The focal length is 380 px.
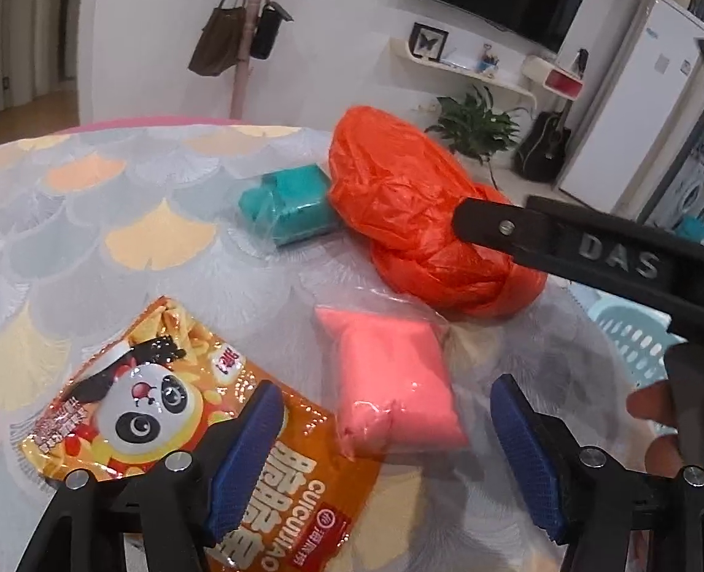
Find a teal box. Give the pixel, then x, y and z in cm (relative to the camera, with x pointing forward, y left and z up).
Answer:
(291, 202), at (17.8, 2.9, 4.0)

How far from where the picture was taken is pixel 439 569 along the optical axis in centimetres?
10.1

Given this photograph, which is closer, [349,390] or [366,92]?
[349,390]

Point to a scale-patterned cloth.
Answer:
(52, 227)

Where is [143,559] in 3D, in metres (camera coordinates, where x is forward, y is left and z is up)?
(0.083, 0.070, -0.086)

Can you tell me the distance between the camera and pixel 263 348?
14.7 centimetres

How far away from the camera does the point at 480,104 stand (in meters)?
1.777

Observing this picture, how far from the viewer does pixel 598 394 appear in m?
0.164

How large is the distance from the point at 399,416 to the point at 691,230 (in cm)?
408.0

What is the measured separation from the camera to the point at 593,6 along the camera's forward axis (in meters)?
1.459

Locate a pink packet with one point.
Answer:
(396, 374)

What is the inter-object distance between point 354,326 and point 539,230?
0.240ft

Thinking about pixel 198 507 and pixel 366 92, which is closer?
pixel 198 507

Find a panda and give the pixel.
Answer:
(193, 436)

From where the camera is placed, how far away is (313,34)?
1.319 meters

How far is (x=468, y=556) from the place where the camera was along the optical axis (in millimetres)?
106

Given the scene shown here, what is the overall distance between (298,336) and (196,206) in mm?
98

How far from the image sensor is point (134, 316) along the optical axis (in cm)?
14.2

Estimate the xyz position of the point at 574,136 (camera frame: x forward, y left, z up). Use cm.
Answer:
(215.3, -152.8, 106.0)

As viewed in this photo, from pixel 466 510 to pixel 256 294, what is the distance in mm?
124

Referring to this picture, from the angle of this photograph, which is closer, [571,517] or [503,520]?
[571,517]

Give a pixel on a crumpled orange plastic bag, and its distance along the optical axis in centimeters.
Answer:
(414, 208), 16.6 centimeters
